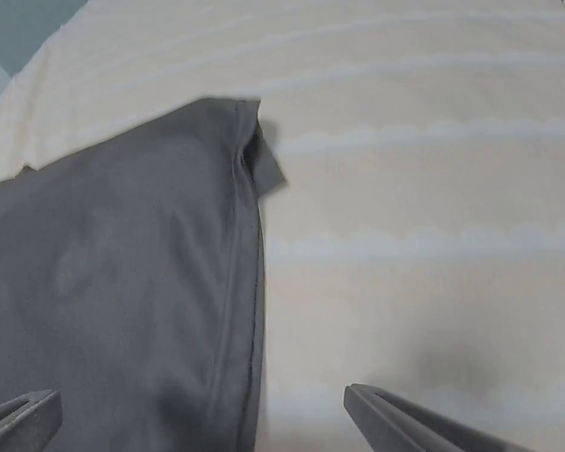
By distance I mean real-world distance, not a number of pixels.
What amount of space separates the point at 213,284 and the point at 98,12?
0.91m

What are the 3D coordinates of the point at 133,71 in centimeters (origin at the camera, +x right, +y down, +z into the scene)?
(-17.9, -20.2, 34.3)

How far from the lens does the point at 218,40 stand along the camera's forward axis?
0.32 metres

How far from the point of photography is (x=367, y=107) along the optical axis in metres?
0.22

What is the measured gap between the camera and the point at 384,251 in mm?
162

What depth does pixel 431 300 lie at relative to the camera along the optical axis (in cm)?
14.4

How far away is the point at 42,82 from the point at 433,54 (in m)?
0.65

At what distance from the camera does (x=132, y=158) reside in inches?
8.06

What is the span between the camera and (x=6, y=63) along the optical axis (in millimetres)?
1430

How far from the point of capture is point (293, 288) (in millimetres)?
159

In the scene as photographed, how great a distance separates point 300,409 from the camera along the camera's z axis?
0.13 metres

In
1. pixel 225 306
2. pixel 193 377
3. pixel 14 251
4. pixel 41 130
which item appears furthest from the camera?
pixel 41 130

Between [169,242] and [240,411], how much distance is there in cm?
10.1

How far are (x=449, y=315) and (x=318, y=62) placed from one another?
216 millimetres

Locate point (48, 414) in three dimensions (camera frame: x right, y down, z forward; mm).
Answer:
(-64, 55, 63)

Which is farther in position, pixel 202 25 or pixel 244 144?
pixel 202 25

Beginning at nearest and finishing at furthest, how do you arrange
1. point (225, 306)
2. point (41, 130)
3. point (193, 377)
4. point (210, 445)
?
point (210, 445), point (193, 377), point (225, 306), point (41, 130)

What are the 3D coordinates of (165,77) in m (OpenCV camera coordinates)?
(-0.120, -0.165, 0.308)

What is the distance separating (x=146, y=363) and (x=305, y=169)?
0.480 feet

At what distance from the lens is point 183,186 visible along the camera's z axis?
0.19 meters

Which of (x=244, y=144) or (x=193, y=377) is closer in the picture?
(x=193, y=377)

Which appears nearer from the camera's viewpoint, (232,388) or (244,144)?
(232,388)

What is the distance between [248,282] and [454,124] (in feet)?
0.54
